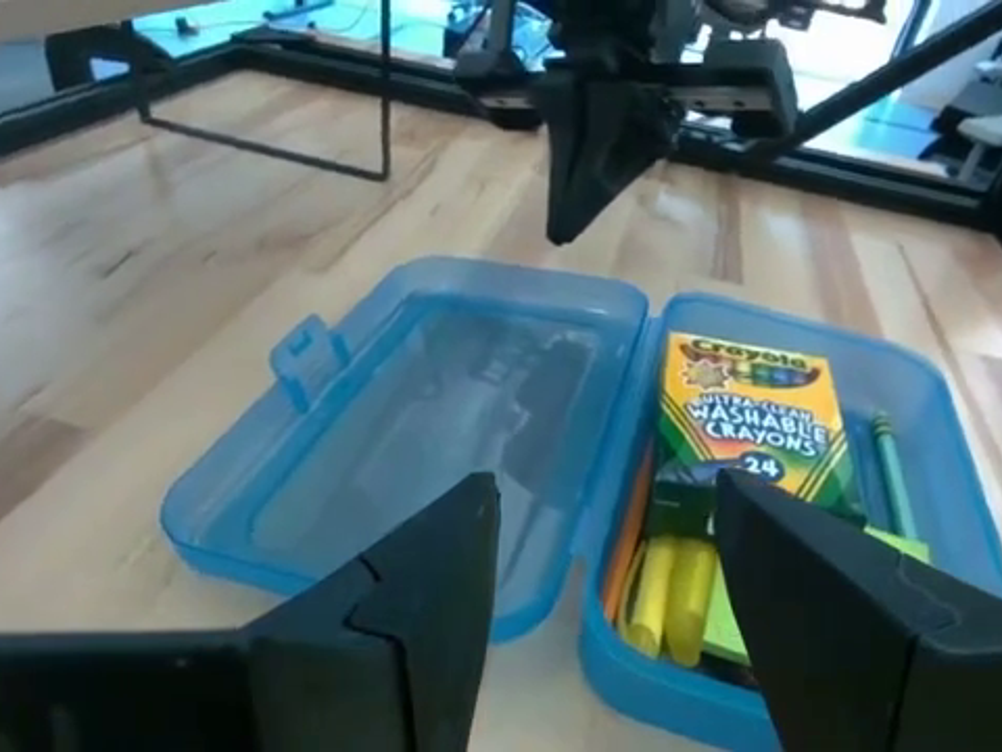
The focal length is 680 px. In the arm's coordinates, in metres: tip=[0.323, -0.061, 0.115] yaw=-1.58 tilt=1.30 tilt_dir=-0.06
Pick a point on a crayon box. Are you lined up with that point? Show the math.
Crayon box: at (746, 418)
Where the gripper would land if it went straight down: below the image
Offset right in the image ≈ 0.081 m
Offset up in the image ≈ 0.124 m
Image right, in the arm's axes = (cos(yaw), sin(yaw)) = (cos(-1.58), sin(-1.58)) = (-0.009, -1.000)
Image up, in the arm's axes = (-sin(yaw), cos(yaw)) = (1.000, -0.009)
Move = offset right × image right + offset up × image up = 0.081 × (-0.009, -1.000) + 0.124 × (1.000, -0.009) = (0.123, -0.082) m
Goal = tip + move = (0.323, -0.061) + (0.123, -0.082) = (0.446, -0.143) m
Length of the move = √(0.123² + (-0.082)²) = 0.148 m
Lined up (within 0.02 m)? 0.148 ≥ 0.02, so no
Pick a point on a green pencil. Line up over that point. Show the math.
Green pencil: at (888, 471)
Where the gripper would land if it went straight down: below the image
Offset right in the image ≈ 0.171 m
Offset up in the image ≈ 0.151 m
Image right, in the arm's axes = (cos(yaw), sin(yaw)) = (cos(-1.58), sin(-1.58)) = (-0.009, -1.000)
Image up, in the arm's axes = (-sin(yaw), cos(yaw)) = (1.000, -0.009)
Move = offset right × image right + offset up × image up = 0.171 × (-0.009, -1.000) + 0.151 × (1.000, -0.009) = (0.149, -0.172) m
Goal = tip + move = (0.323, -0.061) + (0.149, -0.172) = (0.472, -0.233) m
Length of the move = √(0.149² + (-0.172)²) = 0.228 m
Lined up before the move (within 0.02 m)? 0.228 ≥ 0.02, so no
